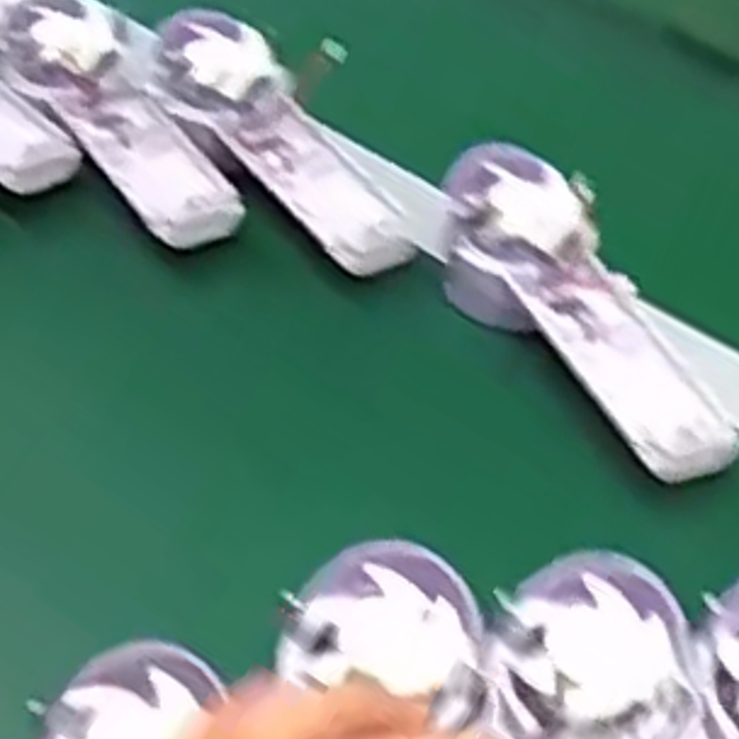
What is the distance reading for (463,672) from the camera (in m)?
0.45

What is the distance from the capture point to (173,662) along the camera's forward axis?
451 mm

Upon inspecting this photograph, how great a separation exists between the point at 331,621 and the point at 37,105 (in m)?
0.37

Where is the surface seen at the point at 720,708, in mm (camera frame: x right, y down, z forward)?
(111, 107, 448)

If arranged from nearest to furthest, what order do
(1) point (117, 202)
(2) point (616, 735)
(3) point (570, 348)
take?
(2) point (616, 735)
(3) point (570, 348)
(1) point (117, 202)

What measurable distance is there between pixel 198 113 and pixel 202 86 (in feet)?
0.06

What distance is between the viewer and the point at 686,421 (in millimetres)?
541

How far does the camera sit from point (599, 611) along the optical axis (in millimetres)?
459

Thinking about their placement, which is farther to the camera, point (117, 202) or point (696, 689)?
point (117, 202)

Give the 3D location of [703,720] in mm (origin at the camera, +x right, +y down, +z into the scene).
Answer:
(107, 112, 453)

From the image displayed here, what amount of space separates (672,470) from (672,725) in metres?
0.11

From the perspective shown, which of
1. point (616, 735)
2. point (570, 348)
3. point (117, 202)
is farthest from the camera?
point (117, 202)

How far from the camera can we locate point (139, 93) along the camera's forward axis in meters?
0.72

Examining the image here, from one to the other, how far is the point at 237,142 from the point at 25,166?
0.330 feet

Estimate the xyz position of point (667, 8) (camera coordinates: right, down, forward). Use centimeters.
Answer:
(23.0, -27.7, 113.3)

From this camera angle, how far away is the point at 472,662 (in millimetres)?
452

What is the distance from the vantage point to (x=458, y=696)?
1.472 feet

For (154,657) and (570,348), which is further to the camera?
(570,348)

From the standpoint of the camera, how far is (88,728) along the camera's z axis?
43.5cm

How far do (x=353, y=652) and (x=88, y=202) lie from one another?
307 millimetres

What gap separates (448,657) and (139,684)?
0.316ft

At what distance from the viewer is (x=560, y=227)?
61.5 cm
